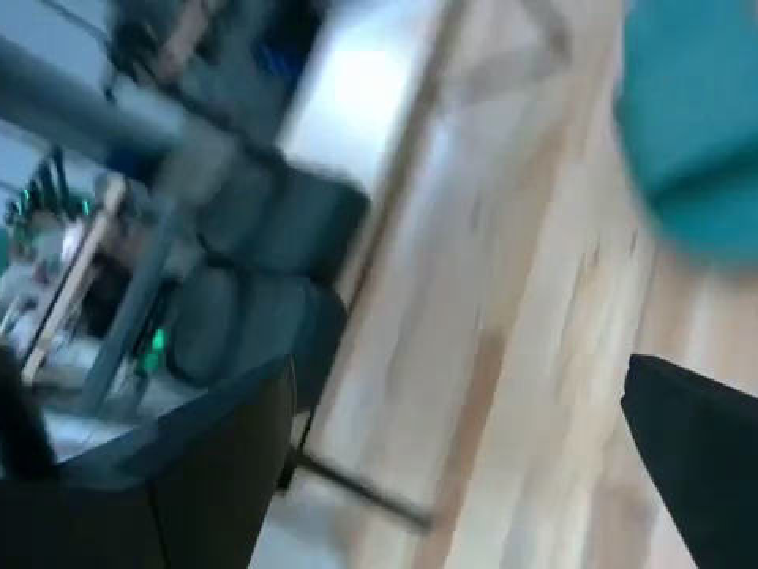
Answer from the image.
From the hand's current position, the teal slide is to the right.
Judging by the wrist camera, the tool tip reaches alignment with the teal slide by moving up.
